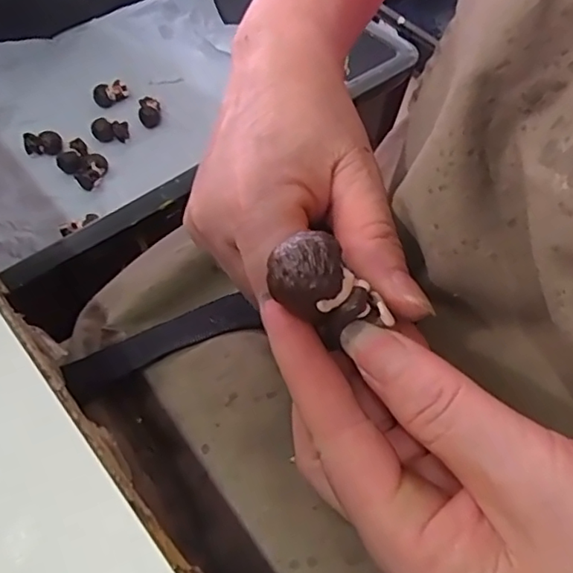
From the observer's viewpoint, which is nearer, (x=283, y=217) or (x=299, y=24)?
(x=283, y=217)

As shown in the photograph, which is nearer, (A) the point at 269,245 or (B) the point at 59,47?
(A) the point at 269,245

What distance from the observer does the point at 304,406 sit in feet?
0.53

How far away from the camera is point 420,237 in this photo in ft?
0.61

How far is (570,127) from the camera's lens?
0.466 ft

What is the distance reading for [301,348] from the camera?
167mm

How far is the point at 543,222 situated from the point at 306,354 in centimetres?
7.4

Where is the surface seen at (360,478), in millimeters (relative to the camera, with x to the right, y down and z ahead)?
(20, 52, 154)

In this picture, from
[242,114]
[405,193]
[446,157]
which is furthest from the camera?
[242,114]

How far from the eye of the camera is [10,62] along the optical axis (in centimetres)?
65.5

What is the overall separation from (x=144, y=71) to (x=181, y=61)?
0.05 m

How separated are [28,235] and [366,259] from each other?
46.3 cm

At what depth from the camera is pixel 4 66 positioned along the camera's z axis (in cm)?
64.9

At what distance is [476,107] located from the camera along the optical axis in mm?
155

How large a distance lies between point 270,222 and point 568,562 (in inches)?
4.84

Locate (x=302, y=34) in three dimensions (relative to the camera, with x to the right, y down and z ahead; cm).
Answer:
(0.6, -9.7, 22.0)

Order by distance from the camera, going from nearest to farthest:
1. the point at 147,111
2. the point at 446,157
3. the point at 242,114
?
the point at 446,157, the point at 242,114, the point at 147,111

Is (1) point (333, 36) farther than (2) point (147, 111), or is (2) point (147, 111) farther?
(2) point (147, 111)

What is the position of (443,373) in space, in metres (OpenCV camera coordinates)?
(0.042, 0.023, 0.152)

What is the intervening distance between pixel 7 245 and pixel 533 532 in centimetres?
53.1

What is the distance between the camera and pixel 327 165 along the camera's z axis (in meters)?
0.20

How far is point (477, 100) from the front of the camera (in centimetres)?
15.4
